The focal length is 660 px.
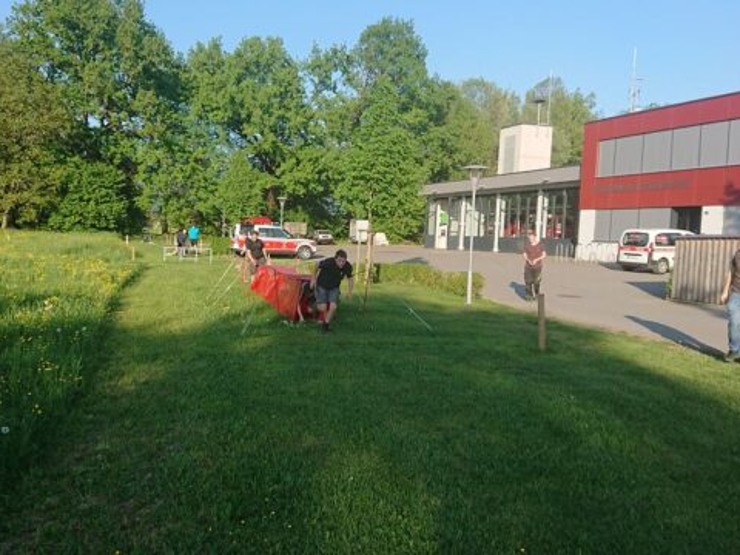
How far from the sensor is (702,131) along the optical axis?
1295 inches

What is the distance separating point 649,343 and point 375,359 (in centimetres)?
491

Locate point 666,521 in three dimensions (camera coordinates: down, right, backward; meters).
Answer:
(1.43, 1.73, -3.98)

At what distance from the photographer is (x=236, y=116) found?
53727 millimetres

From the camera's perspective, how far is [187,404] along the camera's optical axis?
596 cm

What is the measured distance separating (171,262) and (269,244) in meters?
7.91

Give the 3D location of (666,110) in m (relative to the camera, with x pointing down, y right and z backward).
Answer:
(-8.47, 14.98, -34.55)

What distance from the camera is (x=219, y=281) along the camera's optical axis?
1776 cm

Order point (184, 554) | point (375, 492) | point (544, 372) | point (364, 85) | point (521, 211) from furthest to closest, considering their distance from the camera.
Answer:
1. point (364, 85)
2. point (521, 211)
3. point (544, 372)
4. point (375, 492)
5. point (184, 554)

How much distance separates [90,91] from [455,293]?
39383 mm

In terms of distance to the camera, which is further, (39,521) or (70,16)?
(70,16)

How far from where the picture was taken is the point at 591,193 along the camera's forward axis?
3850cm

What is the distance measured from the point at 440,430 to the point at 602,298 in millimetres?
13731

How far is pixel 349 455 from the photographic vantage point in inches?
190

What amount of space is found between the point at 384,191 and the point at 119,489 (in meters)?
16.4

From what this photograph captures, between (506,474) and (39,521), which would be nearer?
(39,521)

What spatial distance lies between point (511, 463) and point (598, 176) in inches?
1422

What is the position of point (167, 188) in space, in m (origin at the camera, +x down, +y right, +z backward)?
(-6.95, -15.89, -51.00)

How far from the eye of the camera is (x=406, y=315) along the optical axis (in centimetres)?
1280

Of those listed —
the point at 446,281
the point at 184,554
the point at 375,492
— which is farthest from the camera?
the point at 446,281

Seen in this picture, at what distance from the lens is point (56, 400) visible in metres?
5.41

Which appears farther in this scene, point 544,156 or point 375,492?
point 544,156

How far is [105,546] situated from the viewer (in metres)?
3.44
